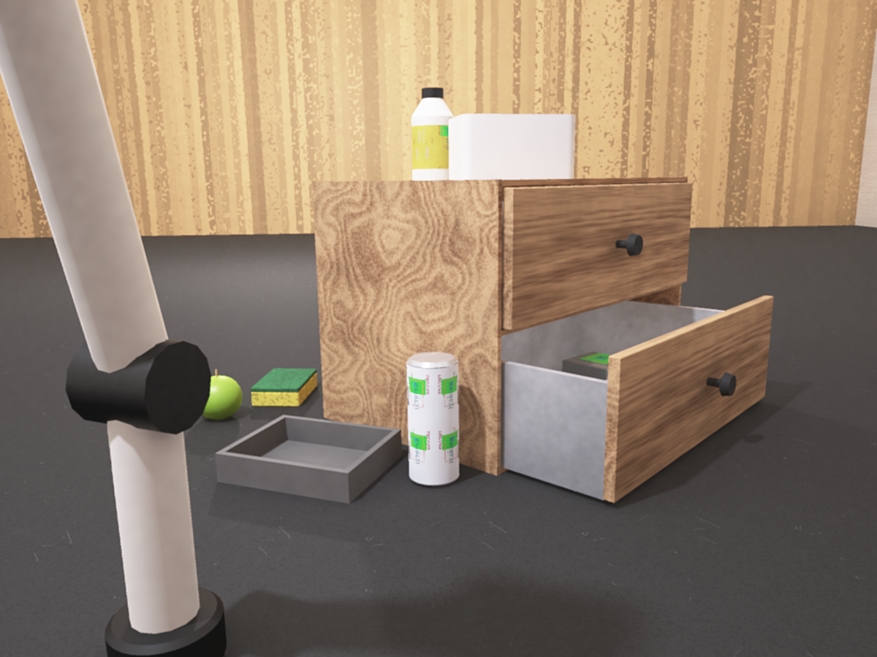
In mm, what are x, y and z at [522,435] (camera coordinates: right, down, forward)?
(88, 112, 734)

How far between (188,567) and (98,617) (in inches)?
5.00

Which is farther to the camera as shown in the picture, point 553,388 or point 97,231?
point 553,388

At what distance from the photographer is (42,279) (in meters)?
2.354

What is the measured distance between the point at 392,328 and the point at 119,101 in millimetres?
4008

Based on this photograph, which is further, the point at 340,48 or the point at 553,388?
the point at 340,48

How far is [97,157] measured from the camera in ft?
1.191

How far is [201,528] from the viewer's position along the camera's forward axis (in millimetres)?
646

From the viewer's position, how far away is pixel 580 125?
4.226 m

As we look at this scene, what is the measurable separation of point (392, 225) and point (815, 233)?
3.668m

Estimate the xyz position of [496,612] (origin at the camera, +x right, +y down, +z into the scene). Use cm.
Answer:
(4.3, 21.0, 51.4)

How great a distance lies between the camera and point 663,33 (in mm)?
4130

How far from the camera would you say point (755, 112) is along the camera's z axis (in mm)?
4239

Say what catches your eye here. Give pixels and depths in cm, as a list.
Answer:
- bottle [430,136]: 93.0 cm
- bin [511,147]: 82.0 cm

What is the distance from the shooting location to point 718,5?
4.106 metres

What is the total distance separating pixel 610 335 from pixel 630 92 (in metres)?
3.501

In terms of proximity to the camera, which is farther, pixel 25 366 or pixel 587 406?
pixel 25 366

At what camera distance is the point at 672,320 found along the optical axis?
1048 millimetres
